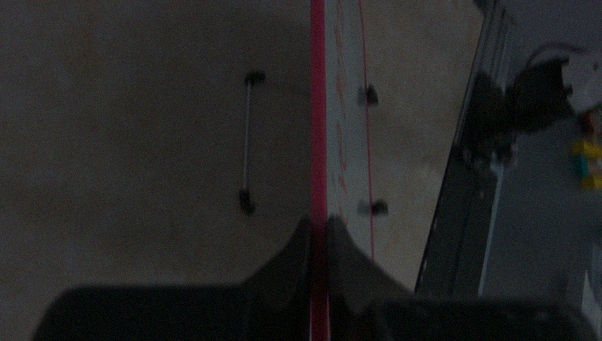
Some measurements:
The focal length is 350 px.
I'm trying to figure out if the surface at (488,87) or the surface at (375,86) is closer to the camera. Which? the surface at (375,86)
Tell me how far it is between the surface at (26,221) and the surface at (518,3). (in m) 0.888 m
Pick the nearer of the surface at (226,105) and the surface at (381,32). the surface at (226,105)
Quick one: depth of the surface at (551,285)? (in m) 0.621 m
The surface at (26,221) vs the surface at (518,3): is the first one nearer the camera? yes
